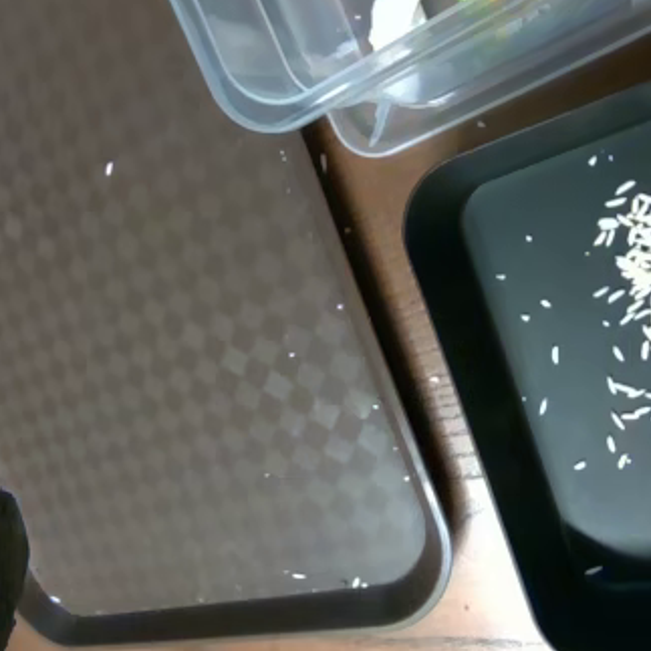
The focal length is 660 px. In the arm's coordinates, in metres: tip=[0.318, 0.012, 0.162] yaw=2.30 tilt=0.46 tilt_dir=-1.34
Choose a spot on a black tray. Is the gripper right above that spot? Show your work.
Black tray: pixel (508, 204)
Going straight down, the gripper lands at: (520, 322)
Error right in the picture ≈ -0.006 m
Error up in the picture ≈ 0.044 m
Picture right, in the arm's axes = (cos(yaw), sin(yaw)) = (cos(2.30), sin(2.30)) = (-0.666, 0.746)
Picture up, in the arm's axes = (-sin(yaw), cos(yaw)) = (-0.746, -0.666)
Move = error right * picture right + error up * picture up = -0.006 * (-0.666, 0.746) + 0.044 * (-0.746, -0.666) = (-0.029, -0.034) m
Target = tip + move = (0.318, 0.012) + (-0.029, -0.034) = (0.289, -0.022) m
Distance to move = sqrt((-0.029)^2 + (-0.034)^2) = 0.045 m
Lined up (within 0.02 m)? 0.045 >= 0.02, so no
